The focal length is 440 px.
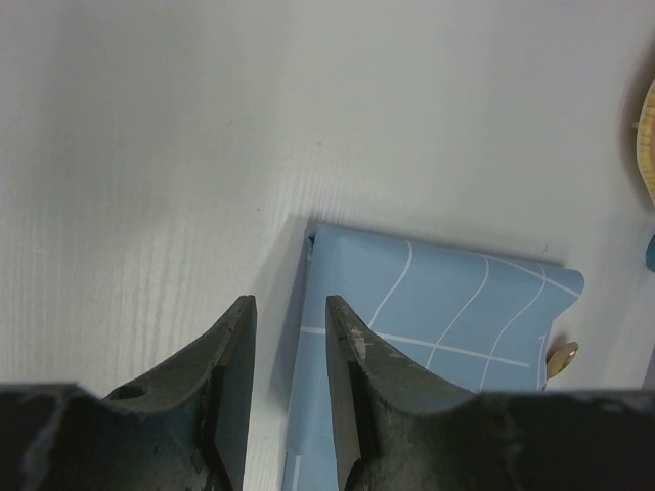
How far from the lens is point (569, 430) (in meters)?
0.033

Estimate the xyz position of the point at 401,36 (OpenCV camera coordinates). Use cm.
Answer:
(4.2, -12.1, 25.8)

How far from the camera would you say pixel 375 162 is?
26.8cm

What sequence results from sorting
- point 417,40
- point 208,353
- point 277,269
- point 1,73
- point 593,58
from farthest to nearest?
point 593,58 > point 417,40 > point 277,269 > point 1,73 > point 208,353

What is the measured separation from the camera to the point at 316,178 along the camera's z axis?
246mm

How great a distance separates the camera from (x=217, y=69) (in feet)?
0.653

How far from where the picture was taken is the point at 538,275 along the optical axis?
371mm

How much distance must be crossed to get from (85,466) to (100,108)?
0.572 feet

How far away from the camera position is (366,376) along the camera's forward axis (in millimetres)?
79

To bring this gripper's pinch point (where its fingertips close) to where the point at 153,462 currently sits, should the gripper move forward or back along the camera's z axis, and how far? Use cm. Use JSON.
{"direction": "back", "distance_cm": 9.9}

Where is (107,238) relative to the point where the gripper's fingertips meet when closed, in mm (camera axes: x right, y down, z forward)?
(-84, -22, 39)

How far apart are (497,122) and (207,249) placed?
0.763ft

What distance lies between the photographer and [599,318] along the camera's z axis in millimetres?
520

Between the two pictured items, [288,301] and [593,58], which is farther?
[593,58]

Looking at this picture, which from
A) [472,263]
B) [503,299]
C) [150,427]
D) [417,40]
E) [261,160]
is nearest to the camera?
[150,427]

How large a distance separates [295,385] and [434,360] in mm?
148

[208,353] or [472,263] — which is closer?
[208,353]

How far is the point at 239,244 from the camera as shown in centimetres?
22.7

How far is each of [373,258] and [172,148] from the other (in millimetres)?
125

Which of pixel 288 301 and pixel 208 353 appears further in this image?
pixel 288 301

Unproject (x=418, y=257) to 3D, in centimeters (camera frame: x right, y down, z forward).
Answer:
(5.6, 0.7, 28.0)

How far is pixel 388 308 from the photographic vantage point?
0.938 feet

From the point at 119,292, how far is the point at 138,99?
86 mm

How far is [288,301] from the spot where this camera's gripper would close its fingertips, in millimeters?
107

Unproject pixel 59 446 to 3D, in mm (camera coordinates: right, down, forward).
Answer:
(-19, 15, 30)

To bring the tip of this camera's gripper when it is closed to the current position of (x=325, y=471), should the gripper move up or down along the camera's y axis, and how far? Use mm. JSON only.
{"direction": "down", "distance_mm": 127}

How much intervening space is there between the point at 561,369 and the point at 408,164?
329 mm
